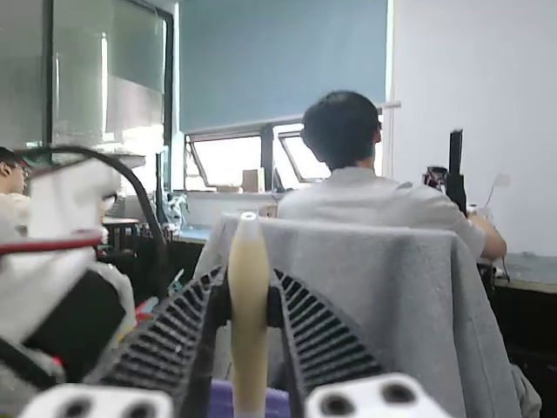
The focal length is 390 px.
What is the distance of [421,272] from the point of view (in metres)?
0.564

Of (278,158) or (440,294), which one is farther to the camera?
(278,158)

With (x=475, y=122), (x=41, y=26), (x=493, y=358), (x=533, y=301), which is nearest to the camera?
(x=493, y=358)

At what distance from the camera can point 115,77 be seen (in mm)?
2610

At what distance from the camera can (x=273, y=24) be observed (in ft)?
7.793

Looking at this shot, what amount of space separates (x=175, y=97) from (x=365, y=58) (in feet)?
4.837

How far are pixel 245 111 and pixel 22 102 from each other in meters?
1.276

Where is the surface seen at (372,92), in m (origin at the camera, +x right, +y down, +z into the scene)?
(0.495, -0.568, 1.994)

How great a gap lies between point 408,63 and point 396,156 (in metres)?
0.432

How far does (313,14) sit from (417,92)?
2.600 feet

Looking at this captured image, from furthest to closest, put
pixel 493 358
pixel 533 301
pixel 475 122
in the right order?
pixel 475 122, pixel 533 301, pixel 493 358

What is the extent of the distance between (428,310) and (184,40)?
277.6cm

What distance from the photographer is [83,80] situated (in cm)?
247.5

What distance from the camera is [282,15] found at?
2340mm

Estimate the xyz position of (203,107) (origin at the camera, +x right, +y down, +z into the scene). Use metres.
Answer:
(-0.485, -0.674, 2.721)

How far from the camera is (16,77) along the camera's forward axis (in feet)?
7.308

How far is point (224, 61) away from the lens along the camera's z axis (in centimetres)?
262.0

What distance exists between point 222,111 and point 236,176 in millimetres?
447

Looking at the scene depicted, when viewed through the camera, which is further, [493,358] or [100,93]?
[100,93]

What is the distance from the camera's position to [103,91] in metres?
2.564

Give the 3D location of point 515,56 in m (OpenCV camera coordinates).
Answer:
(0.966, -0.596, 1.580)

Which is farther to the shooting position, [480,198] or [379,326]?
[480,198]

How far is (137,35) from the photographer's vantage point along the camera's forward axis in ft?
8.865
